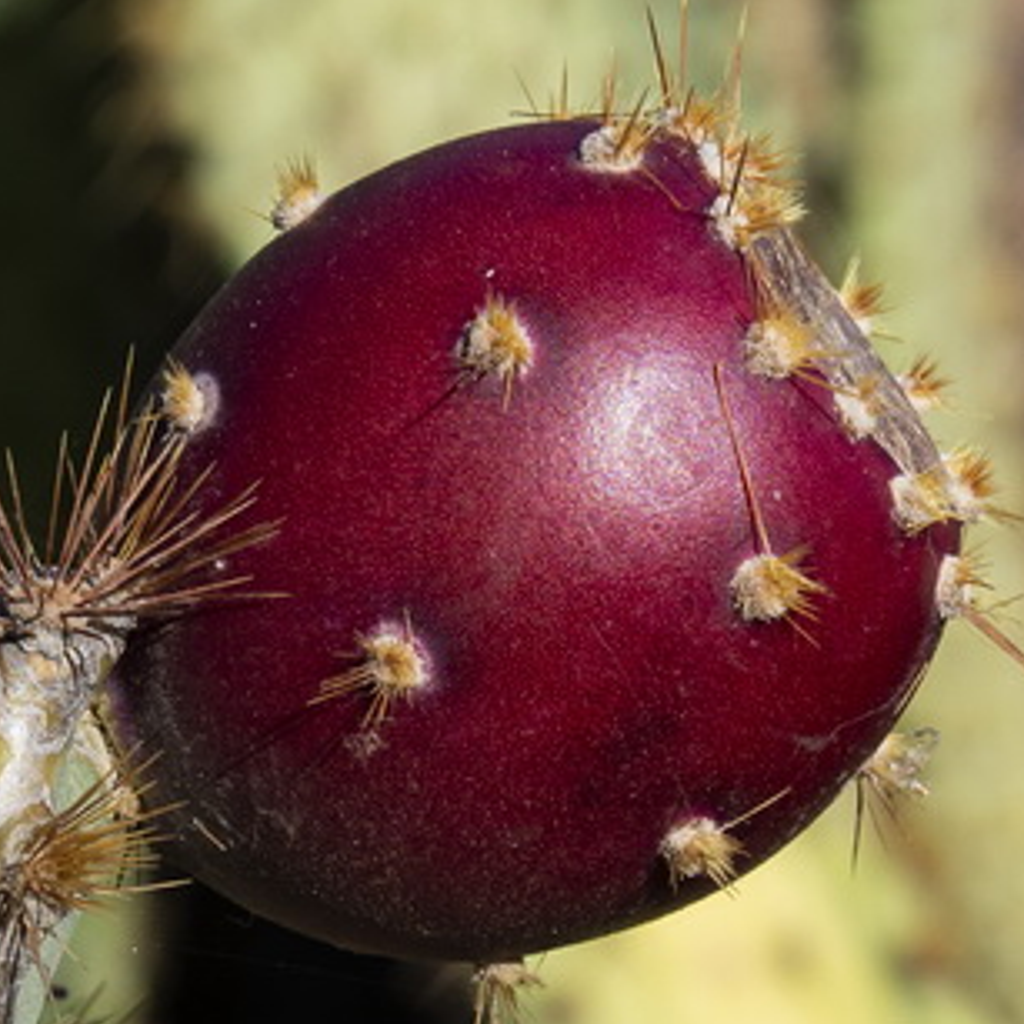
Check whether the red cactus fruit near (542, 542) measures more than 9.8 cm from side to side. No
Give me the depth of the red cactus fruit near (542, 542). 22.6 cm
